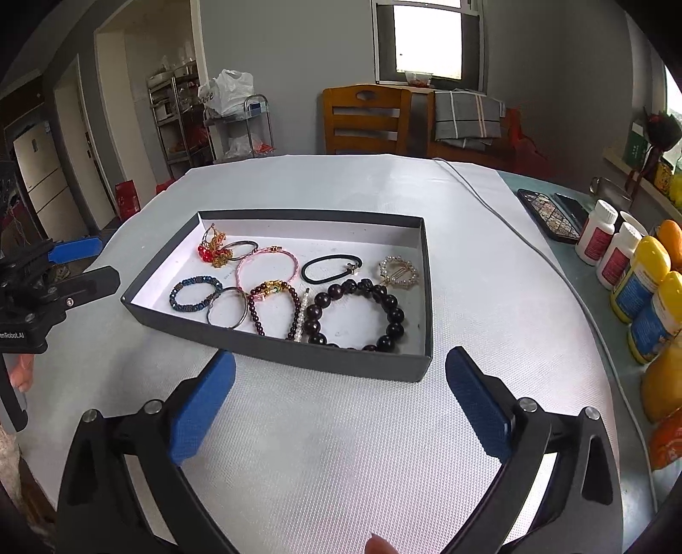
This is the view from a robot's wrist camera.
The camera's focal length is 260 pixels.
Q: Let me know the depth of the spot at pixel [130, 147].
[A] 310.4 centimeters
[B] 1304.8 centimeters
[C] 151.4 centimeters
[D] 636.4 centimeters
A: C
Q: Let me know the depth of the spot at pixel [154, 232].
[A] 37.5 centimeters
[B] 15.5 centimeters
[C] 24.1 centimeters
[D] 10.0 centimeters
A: A
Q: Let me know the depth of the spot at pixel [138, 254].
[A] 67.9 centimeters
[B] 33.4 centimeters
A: B
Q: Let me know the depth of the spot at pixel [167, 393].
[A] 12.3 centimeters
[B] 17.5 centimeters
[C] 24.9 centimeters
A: B
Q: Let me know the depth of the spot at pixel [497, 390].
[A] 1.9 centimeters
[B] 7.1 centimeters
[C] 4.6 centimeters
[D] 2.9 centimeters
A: B
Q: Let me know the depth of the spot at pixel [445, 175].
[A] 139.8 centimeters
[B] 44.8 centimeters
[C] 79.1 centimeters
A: B
